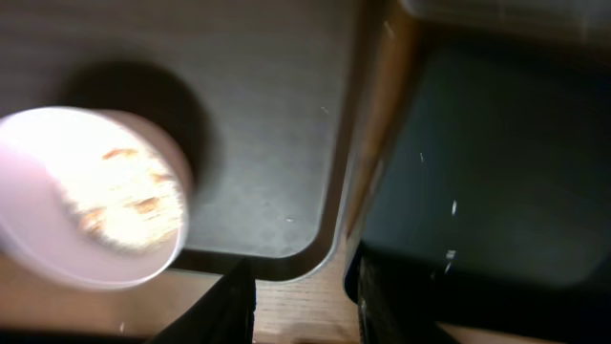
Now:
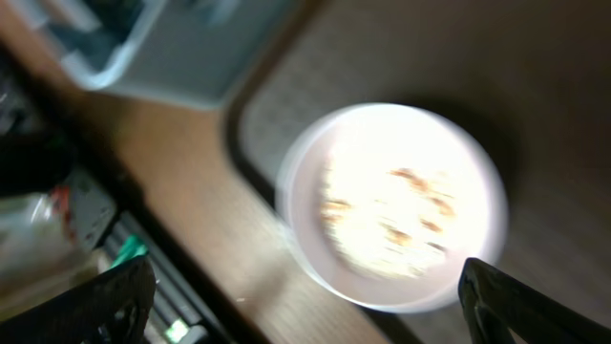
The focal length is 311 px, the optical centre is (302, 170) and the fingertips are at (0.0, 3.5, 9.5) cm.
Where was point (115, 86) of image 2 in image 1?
out of view
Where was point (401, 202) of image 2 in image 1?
[130, 175]
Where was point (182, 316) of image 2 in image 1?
out of view
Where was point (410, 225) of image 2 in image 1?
[149, 189]
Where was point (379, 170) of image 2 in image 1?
[96, 160]
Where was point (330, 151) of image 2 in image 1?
[50, 175]
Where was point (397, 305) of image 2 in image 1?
[174, 251]
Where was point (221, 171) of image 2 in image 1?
out of view
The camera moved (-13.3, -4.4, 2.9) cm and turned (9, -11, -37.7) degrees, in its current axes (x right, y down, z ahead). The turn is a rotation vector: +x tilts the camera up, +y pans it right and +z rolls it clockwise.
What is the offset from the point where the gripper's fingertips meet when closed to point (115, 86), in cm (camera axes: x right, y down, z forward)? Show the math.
Match in image 1: out of view, so can't triangulate
Depth by eye ≈ 17.7 cm
Right of the camera ≈ -10.8 cm
Down from the camera ≈ -4.8 cm
Offset = (right, down, depth) − fingertips = (-10.8, -4.8, 17.7) − (0.0, 3.5, 9.5) = (-10.8, -8.3, 8.2) cm
Between the fingers? no
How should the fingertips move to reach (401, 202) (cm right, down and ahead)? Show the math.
Match in image 1: (130, 175)
Lens distortion: small
Corrected for the turn = (130, 175) rotated by (-9, 11, 37.7) degrees = (213, 139)
Parallax in x = 213 − 401 = -188 px
Pixels from centre = 213 − 302 = -89 px
Depth = (focal length × move right − pixels from centre × move ahead) / parallax = (311 × (-13.3) − (-89) × 2.9) / (-188) = (-4136.3 − (-258.1)) / (-188) = -3878.2 / (-188) = 20.6 cm
Right of the camera = (x − centre x) × depth / focal length = (401 − 302) × 20.6 / 311 = 6.6 cm
Down from the camera = (y − centre y) × depth / focal length = (202 − 170) × 20.6 / 311 = 2.1 cm
Offset = (right, down, depth) − fingertips = (6.6, 2.1, 20.6) − (0.0, 3.5, 9.5) = (6.6, -1.4, 11.1) cm
Between the fingers? no
